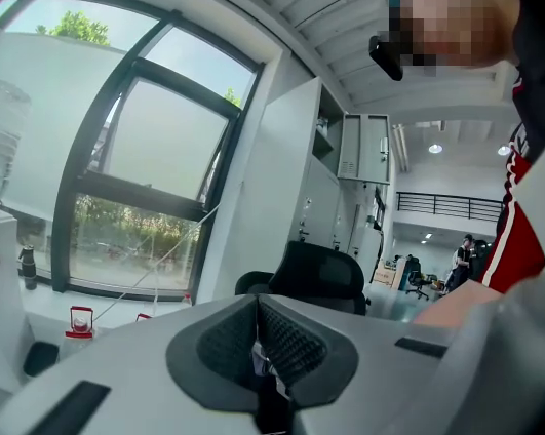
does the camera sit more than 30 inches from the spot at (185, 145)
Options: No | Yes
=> Yes
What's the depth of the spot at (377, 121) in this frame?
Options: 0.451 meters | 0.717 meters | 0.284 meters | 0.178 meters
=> 0.717 meters
